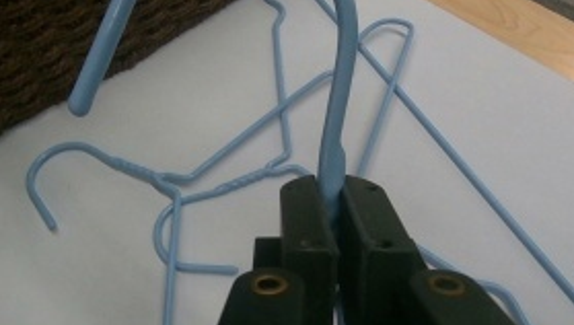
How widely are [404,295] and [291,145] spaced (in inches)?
9.19

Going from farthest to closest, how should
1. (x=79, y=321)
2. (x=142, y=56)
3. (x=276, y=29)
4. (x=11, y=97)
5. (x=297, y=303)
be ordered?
(x=276, y=29) → (x=142, y=56) → (x=11, y=97) → (x=79, y=321) → (x=297, y=303)

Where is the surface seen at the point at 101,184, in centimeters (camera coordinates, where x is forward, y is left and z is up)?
(28.3, 11.7, -1.4)

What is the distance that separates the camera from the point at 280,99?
1.060 feet

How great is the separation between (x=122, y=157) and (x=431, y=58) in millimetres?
240

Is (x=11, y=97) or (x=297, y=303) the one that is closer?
(x=297, y=303)

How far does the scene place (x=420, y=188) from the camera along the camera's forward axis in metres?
0.289

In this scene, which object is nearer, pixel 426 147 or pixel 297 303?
pixel 297 303

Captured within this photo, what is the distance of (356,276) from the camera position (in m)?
0.080

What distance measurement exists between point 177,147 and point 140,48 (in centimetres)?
8.9

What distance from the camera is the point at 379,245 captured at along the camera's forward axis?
7.9 cm

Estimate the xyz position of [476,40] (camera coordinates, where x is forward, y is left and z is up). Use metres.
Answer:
(0.365, -0.152, 0.098)

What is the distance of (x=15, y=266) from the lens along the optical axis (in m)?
0.251

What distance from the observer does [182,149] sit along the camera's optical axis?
11.82 inches

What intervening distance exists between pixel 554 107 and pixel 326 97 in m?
0.167

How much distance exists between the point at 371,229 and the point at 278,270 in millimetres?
20

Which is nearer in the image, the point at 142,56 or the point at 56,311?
the point at 56,311

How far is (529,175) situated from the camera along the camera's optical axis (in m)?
0.296

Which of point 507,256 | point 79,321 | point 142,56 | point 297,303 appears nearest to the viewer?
point 297,303

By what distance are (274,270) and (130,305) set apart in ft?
0.646

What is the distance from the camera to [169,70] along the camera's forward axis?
33.8cm

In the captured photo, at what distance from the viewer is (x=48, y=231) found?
0.264 metres

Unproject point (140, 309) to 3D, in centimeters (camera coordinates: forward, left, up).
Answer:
(24.0, 8.0, -8.1)
